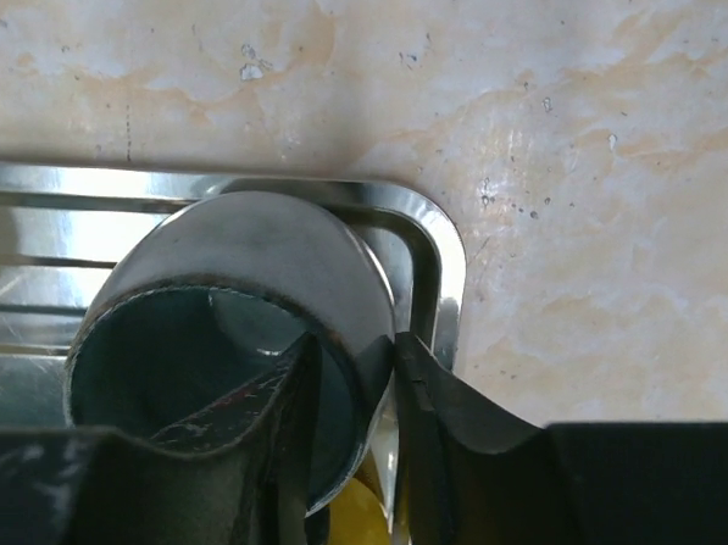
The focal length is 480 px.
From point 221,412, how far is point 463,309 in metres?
0.139

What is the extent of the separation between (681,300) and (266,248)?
0.182m

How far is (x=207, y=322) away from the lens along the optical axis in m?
0.188

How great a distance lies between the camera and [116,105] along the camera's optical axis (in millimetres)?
181

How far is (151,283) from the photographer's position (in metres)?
0.112

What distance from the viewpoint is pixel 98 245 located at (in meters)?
0.198

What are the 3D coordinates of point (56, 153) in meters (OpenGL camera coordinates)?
(-0.120, 0.047, -0.187)

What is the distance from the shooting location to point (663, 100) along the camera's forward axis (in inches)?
6.91

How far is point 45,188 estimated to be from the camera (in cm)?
18.4

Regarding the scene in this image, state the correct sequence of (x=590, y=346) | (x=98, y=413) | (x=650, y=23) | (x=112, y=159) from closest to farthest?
(x=98, y=413), (x=650, y=23), (x=112, y=159), (x=590, y=346)

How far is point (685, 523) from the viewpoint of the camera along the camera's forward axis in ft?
0.098

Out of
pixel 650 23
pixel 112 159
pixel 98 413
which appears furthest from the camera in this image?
pixel 112 159

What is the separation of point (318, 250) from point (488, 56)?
10.0 cm

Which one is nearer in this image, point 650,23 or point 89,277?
point 650,23

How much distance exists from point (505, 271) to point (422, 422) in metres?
0.131

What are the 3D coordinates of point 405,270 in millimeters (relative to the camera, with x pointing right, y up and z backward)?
(17, 1, -199)

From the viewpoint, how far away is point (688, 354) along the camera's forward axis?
212 mm

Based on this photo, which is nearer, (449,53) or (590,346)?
(449,53)

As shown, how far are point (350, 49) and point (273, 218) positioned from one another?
7.9 cm

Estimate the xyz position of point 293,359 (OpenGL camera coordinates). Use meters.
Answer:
(-0.017, -0.021, -0.117)

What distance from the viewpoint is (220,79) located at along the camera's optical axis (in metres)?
0.177

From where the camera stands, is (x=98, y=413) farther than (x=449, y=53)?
No

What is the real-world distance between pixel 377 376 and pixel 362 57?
11.4 centimetres
